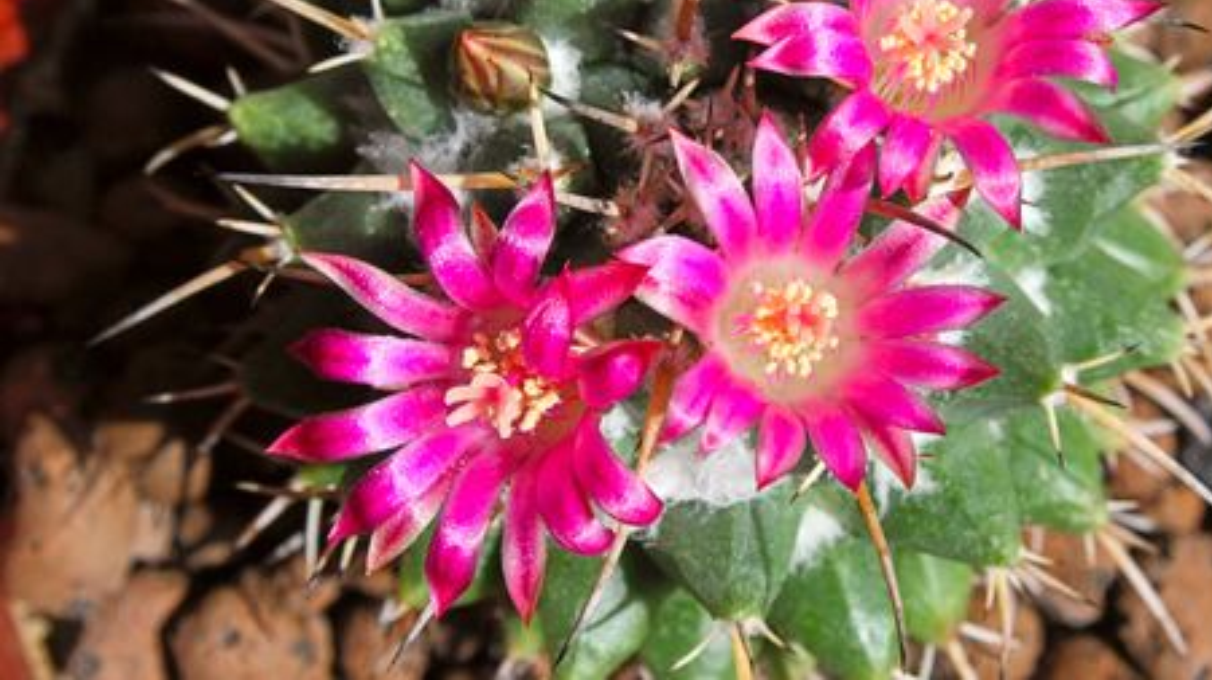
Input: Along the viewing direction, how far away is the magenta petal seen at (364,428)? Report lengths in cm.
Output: about 13.4 cm
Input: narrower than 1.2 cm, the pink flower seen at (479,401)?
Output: no
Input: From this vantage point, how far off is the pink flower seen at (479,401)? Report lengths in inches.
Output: about 5.3 in
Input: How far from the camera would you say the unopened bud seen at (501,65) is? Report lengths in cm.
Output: about 14.3 cm
